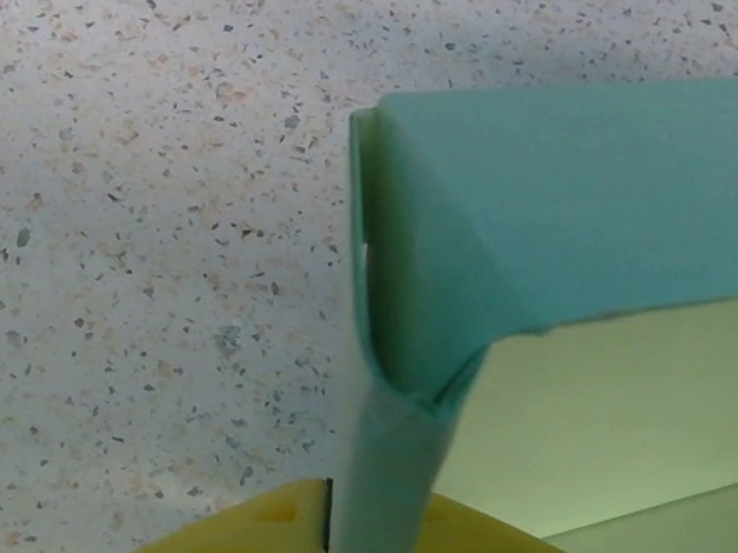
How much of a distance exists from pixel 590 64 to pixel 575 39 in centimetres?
1.1

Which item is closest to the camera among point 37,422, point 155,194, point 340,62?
point 37,422

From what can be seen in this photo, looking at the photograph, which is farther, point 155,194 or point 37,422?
point 155,194

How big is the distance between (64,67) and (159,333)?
0.292ft

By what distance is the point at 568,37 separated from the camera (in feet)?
0.76

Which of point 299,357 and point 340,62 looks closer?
point 299,357

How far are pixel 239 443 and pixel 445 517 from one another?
0.345 ft

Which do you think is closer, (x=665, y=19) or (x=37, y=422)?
(x=37, y=422)

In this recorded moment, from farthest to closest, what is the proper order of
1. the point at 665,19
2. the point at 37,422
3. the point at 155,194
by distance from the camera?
the point at 665,19, the point at 155,194, the point at 37,422

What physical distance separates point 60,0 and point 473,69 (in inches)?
5.33

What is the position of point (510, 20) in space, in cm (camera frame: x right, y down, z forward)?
(5.0, -9.0, 23.0)

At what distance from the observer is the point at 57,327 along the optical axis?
0.560 ft

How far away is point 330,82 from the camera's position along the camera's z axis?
0.21m

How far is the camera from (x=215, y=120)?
0.20 metres

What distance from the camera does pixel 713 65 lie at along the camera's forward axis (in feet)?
0.79

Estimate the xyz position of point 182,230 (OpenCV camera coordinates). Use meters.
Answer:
(-0.054, -0.013, 0.185)

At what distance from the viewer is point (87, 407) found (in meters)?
0.17

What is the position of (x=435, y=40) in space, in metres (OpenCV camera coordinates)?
(0.022, -0.080, 0.221)

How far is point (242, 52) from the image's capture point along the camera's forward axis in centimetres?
20.6

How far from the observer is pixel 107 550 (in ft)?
0.52

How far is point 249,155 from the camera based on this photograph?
0.643 ft

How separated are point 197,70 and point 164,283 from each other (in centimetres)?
7.0
